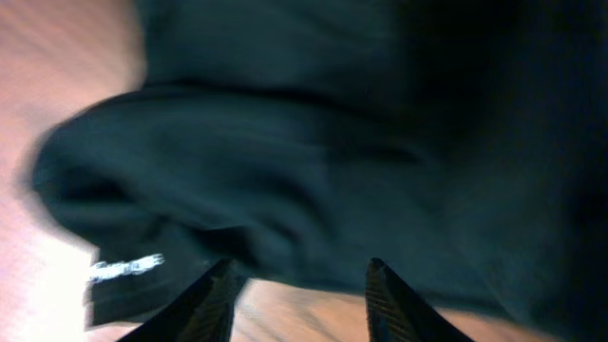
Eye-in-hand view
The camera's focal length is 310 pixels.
Lateral offset, tool tip to the black garment seen at x=343, y=132?
Answer: Just about 2.5 centimeters right.
How far does the hand need to go straight ahead to be even with the black garment seen at x=343, y=132?
Answer: I'd say 10.6 centimeters.
